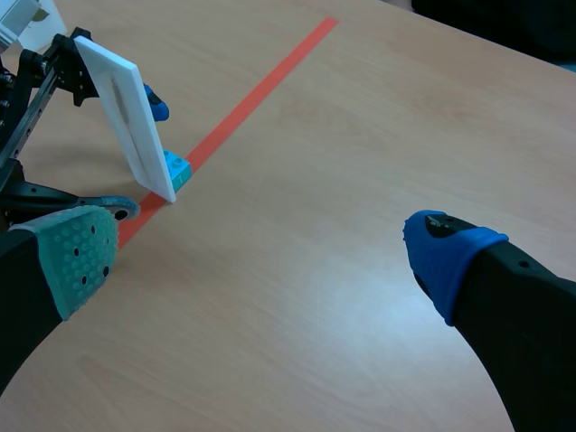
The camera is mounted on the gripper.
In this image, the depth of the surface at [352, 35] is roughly 50.8 centimetres.
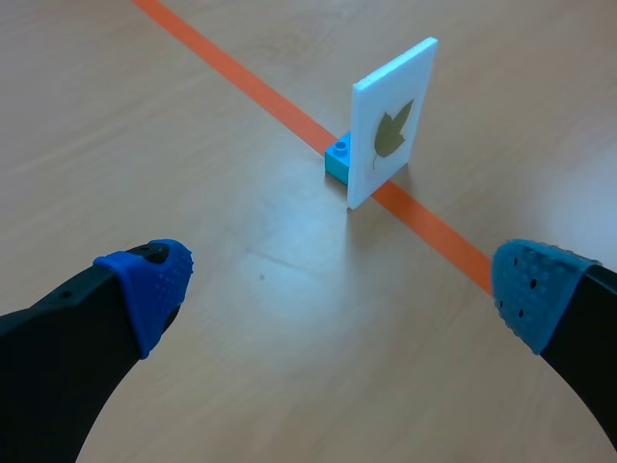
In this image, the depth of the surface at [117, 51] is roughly 33.1 centimetres.
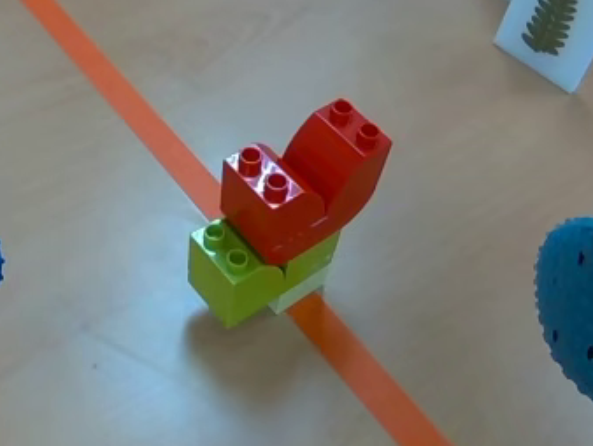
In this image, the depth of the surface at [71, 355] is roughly 31.2 centimetres.
